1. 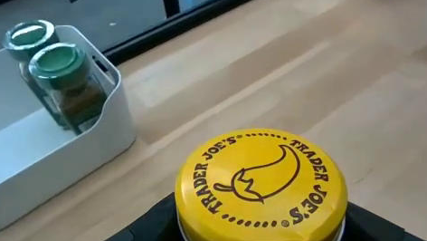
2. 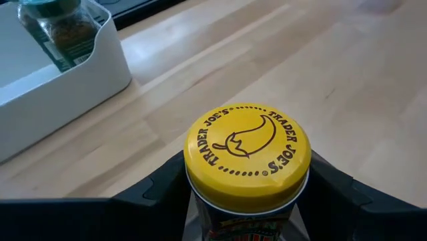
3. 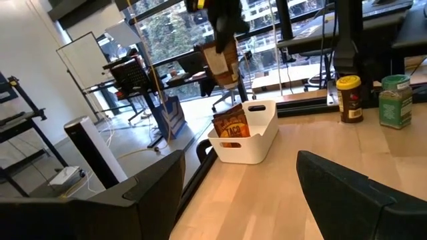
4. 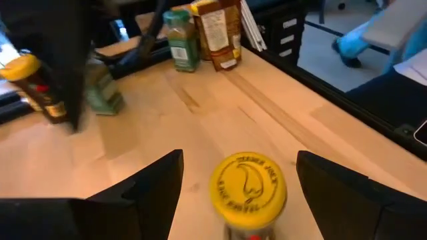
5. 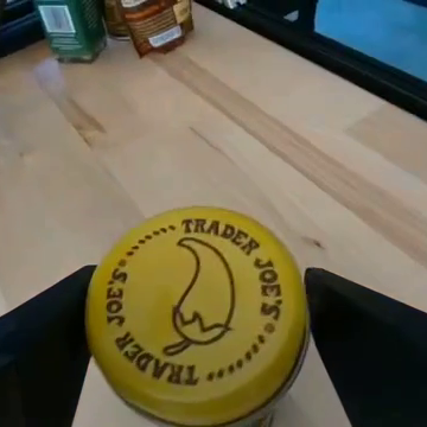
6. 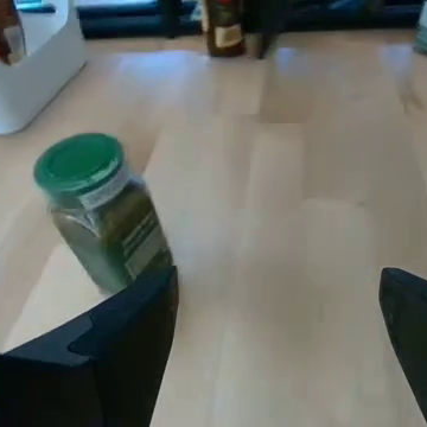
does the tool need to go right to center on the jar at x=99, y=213 no
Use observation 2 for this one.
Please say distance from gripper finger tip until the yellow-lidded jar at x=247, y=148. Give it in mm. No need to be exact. 30 millimeters
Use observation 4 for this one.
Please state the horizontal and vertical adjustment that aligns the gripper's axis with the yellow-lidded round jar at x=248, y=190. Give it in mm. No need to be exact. right: 10 millimeters / down: 28 millimeters
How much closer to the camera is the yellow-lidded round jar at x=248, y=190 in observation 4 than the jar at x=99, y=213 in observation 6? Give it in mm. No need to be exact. 61 millimeters
